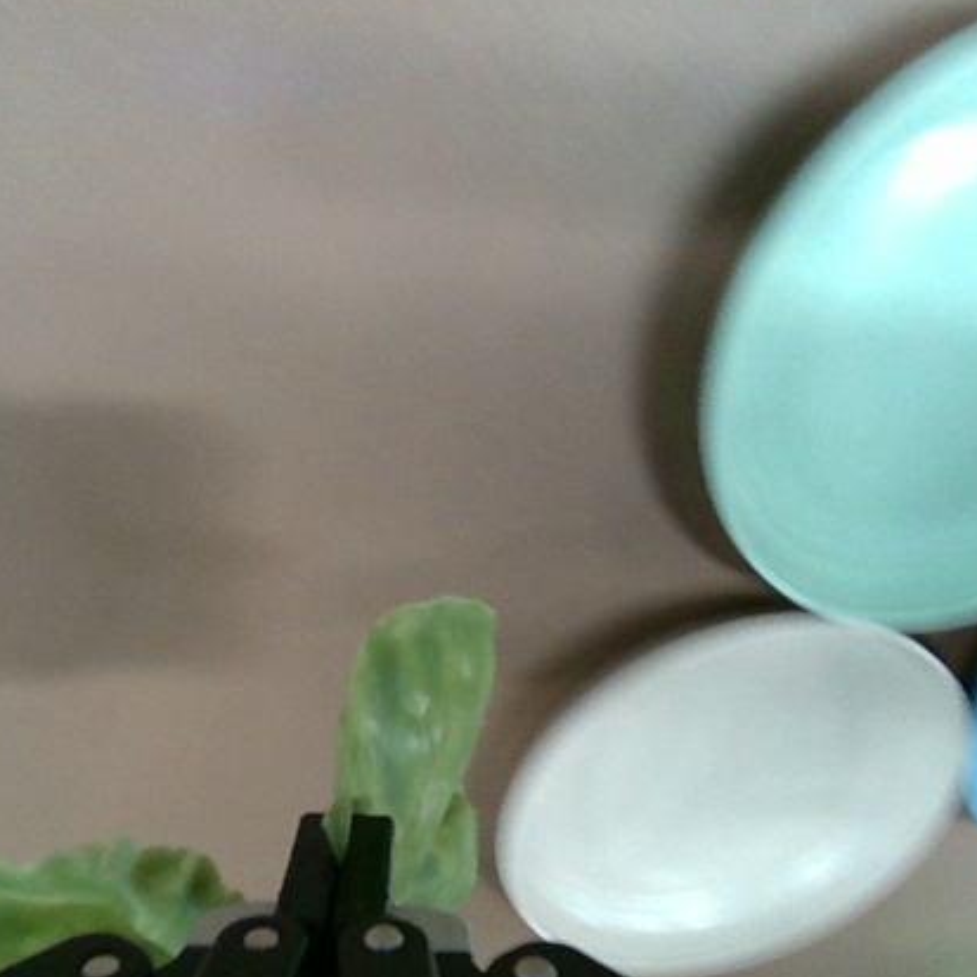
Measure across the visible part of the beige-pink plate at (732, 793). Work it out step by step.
Actual span ~ 19.5 cm
Edge pixels: (514, 906), (958, 683)
Span in pixels = sqrt((958 - 514)**2 + (906 - 683)**2) = 497 px
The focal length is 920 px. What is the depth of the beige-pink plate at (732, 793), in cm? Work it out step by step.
Distance from the camera = focal length * actual span / span in pixels = 920 * 19.5 / 497 = 36.1 cm
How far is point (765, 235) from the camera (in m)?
0.28
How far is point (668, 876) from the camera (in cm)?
40.6
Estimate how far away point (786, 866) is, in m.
0.41
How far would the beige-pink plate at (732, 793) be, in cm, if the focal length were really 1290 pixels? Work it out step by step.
Distance from the camera = focal length * actual span / span in pixels = 1290 * 19.5 / 497 = 50.6 cm
